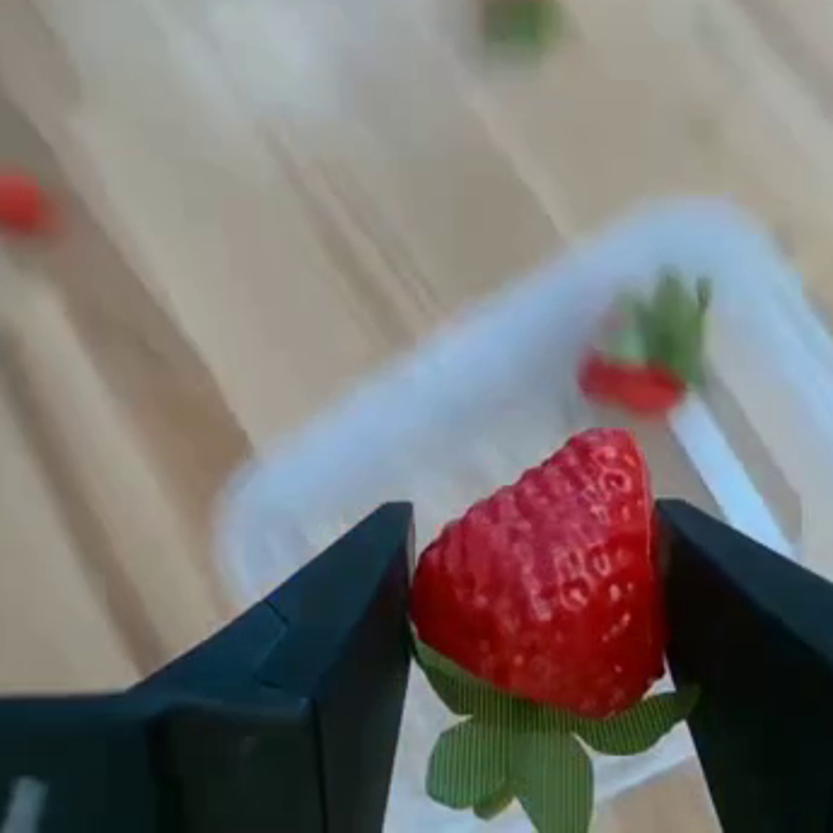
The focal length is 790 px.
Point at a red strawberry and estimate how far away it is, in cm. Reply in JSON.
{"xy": [537, 595], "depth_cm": 8.7}
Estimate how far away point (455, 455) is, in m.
0.26
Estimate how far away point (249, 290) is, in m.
0.28
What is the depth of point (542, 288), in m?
0.25
